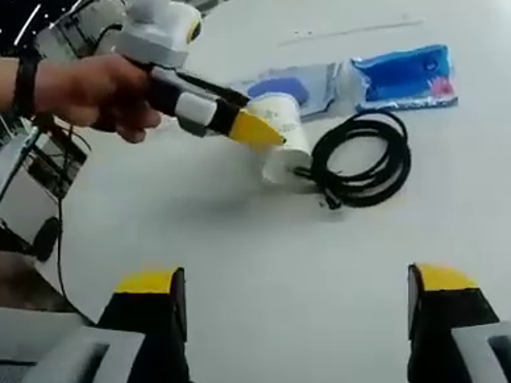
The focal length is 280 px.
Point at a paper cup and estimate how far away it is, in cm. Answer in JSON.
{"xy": [273, 107], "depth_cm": 28.9}
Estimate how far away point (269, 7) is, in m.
0.760
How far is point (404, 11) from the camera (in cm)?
48.0
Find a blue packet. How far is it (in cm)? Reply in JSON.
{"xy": [402, 80], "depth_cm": 31.8}
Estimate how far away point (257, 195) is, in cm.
29.4
